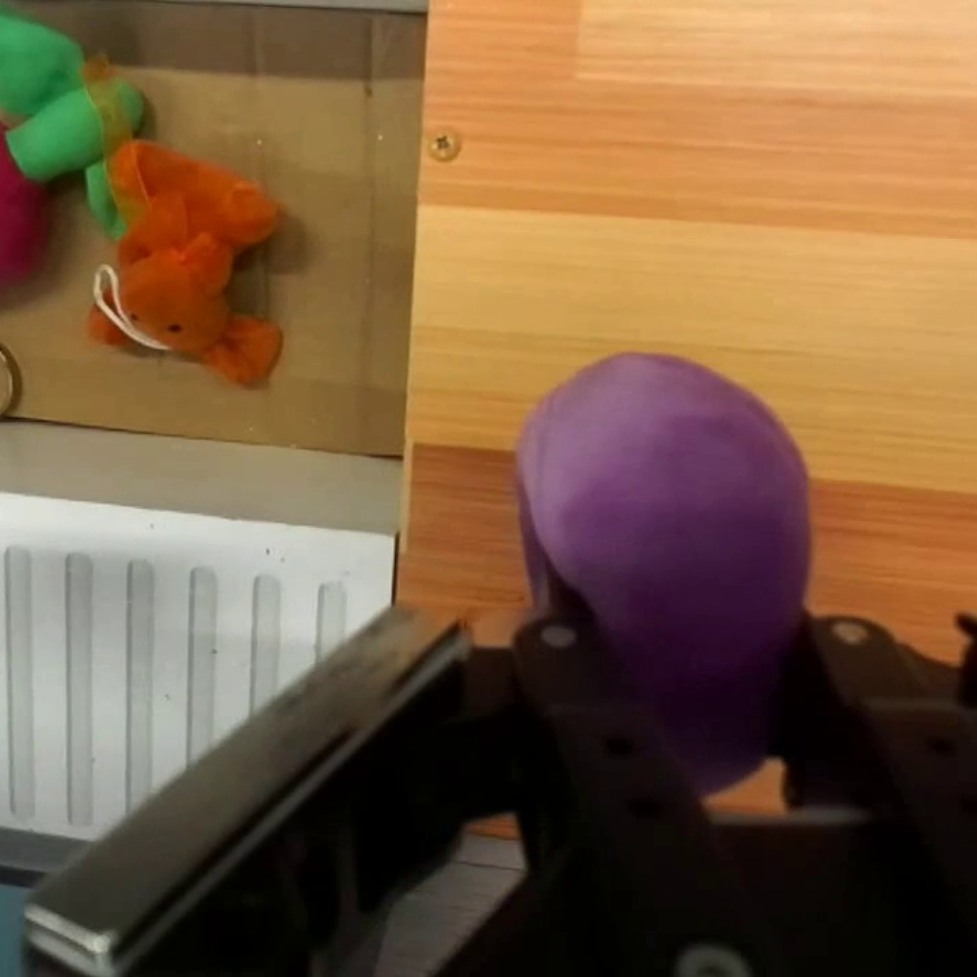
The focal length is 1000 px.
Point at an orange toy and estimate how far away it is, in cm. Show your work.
Location: (200, 212)
Edges: (182, 352), (204, 164)
Size in pixels = sqrt((204 - 182)**2 + (352 - 164)**2) = 189 px
True size ~ 6.3 cm
Depth = focal length * true size / size in pixels = 1000 * 6.3 / 189 = 33.3 cm
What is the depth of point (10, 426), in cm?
38.1
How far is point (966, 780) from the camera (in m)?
0.093
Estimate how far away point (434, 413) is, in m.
0.264
